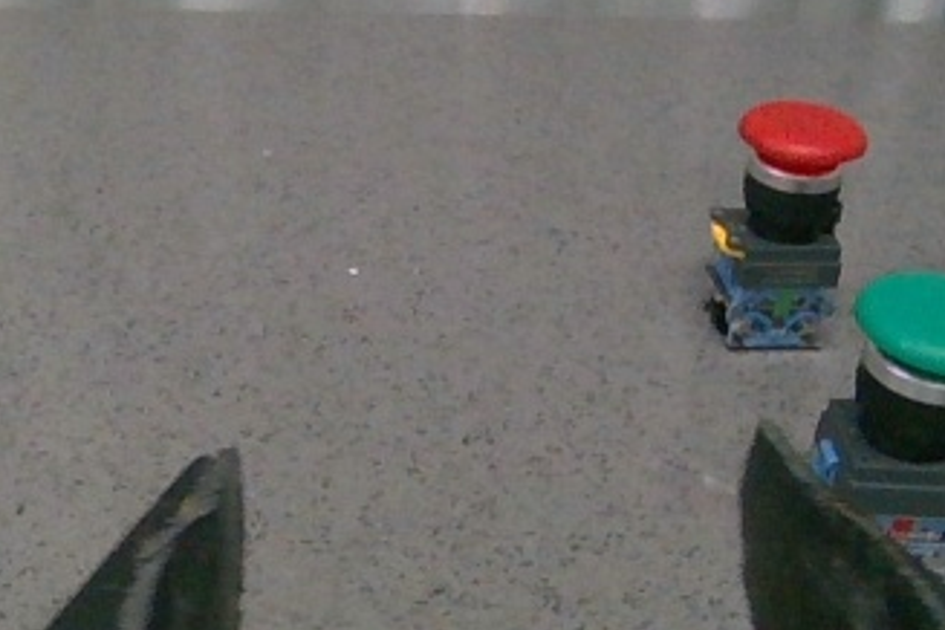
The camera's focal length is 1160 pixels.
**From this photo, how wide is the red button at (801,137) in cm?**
3.6cm.

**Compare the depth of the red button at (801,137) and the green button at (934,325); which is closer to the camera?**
The green button.

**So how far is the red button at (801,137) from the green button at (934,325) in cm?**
10.1cm.

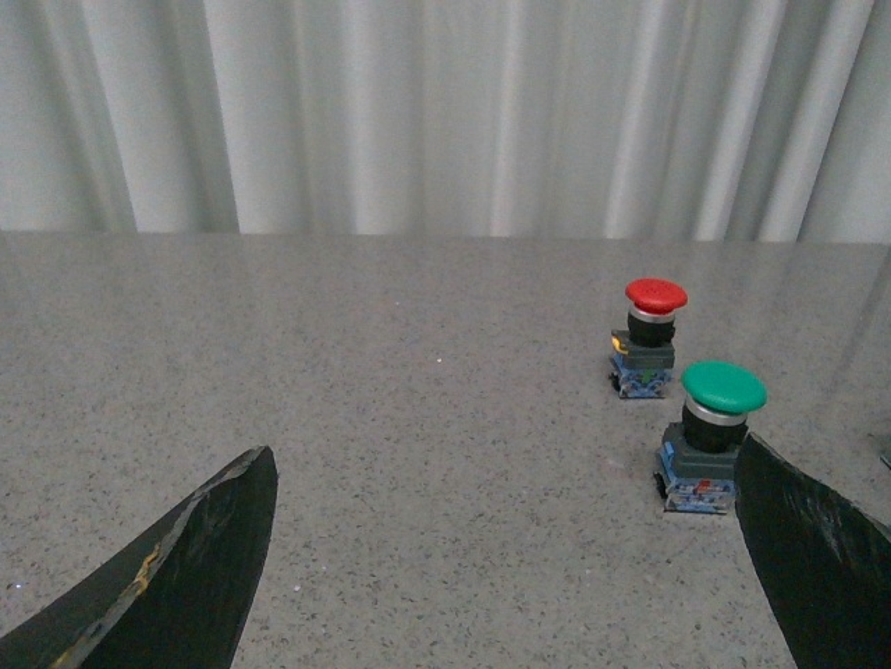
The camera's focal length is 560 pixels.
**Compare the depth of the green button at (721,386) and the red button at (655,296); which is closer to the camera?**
The green button.

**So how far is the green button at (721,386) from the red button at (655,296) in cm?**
10.1cm.

